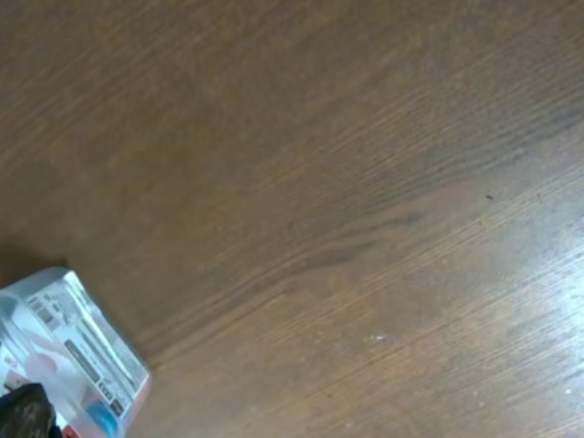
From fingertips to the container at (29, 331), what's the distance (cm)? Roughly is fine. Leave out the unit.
23
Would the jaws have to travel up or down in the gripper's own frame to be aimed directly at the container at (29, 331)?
down
